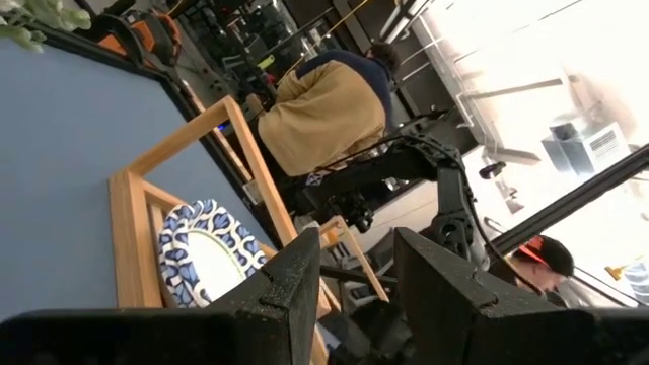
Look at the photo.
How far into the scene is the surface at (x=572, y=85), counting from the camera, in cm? Roughly 293.2 centimeters
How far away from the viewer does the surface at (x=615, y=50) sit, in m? Roughly 2.458 meters
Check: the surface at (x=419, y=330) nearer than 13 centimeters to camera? Yes
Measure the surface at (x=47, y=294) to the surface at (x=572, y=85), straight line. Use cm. Roughly 375.1 centimeters
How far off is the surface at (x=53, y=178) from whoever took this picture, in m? Roughly 0.294 meters
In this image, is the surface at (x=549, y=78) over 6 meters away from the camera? No
